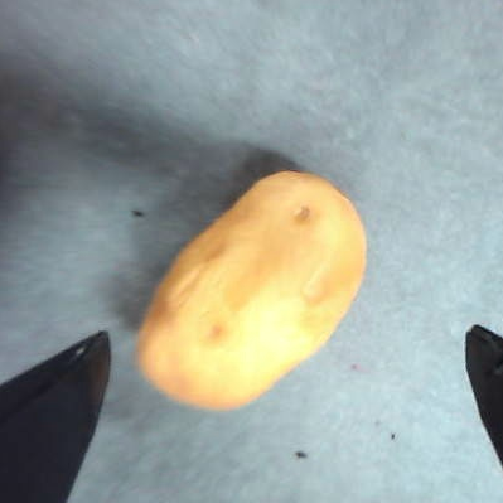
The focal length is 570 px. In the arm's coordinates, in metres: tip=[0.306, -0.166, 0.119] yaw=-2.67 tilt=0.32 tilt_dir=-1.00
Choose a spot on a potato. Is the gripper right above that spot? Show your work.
Potato: pixel (255, 286)
Where the gripper would land: (294, 305)
Offset right in the picture ≈ -0.013 m
Offset up in the picture ≈ 0.007 m
Picture right, in the arm's axes = (cos(yaw), sin(yaw)) = (cos(-2.67), sin(-2.67)) = (-0.891, -0.454)
Picture up, in the arm's axes = (-sin(yaw), cos(yaw)) = (0.454, -0.891)
Move = offset right * picture right + offset up * picture up = -0.013 * (-0.891, -0.454) + 0.007 * (0.454, -0.891) = (0.015, 0.000) m
New position = tip + move = (0.306, -0.166) + (0.015, 0.000) = (0.321, -0.166) m
Length of the move = sqrt(0.015^2 + 0.000^2) = 0.015 m
Lined up (within 0.02 m)? 0.015 < 0.02, so yes
